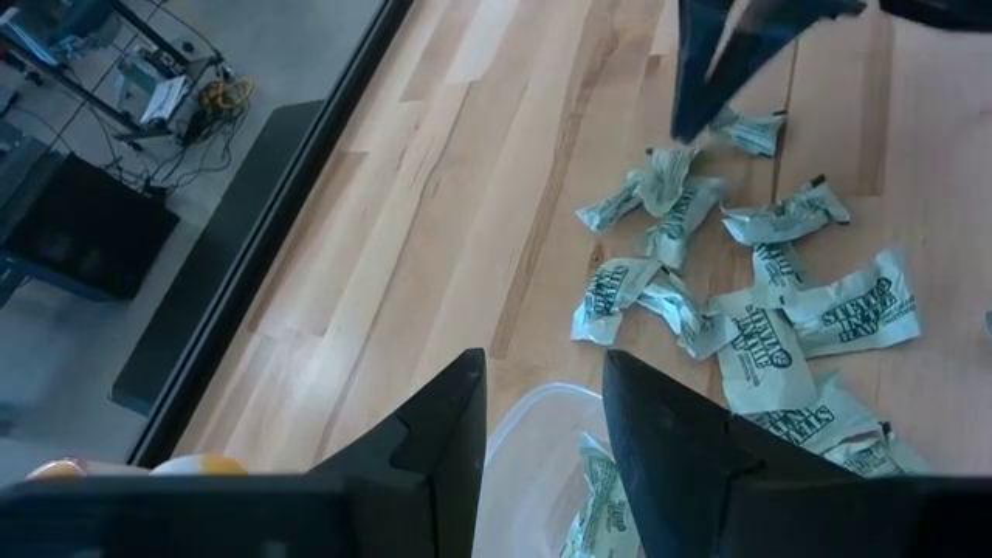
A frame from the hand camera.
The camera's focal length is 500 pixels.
> Is 30cm more than the distance from the fingertips to the bin located at <533, 464>? (yes/no)
Yes.
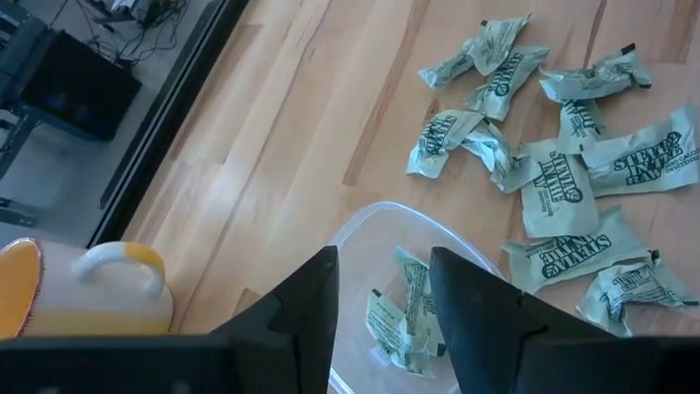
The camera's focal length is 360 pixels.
> Is 8.7cm more than the distance from the fingertips to the bin located at <361, 229>? (yes/no)
No.
